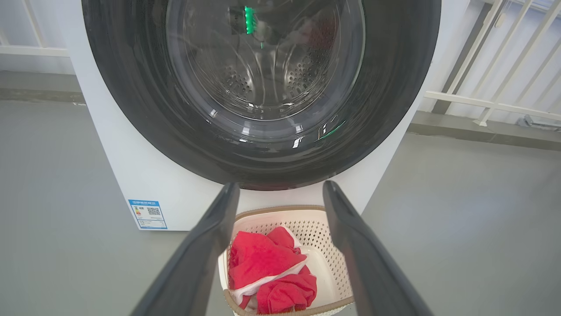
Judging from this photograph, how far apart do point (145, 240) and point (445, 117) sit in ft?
5.81

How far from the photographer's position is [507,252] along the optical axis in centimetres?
72.8

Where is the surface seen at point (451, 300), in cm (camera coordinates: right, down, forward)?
(46.3, 36.2, 54.6)

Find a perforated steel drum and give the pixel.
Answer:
(302,74)

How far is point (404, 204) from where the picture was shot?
2.716 feet

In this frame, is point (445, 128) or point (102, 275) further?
point (445, 128)

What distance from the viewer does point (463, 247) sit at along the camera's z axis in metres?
0.71

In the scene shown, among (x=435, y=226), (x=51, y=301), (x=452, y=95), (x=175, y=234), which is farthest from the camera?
(x=452, y=95)

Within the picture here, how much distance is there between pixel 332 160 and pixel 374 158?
9.5cm

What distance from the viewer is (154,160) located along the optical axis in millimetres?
429

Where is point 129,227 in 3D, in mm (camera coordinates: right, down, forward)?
(-381, 153, 523)

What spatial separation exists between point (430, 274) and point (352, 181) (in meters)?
0.40

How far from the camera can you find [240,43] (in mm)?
365

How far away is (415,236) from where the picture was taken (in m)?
0.71

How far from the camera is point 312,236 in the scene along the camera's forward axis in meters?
0.58

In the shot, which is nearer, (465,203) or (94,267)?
(94,267)

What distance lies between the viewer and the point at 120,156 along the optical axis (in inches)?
16.36

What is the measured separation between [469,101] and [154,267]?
1.85 metres
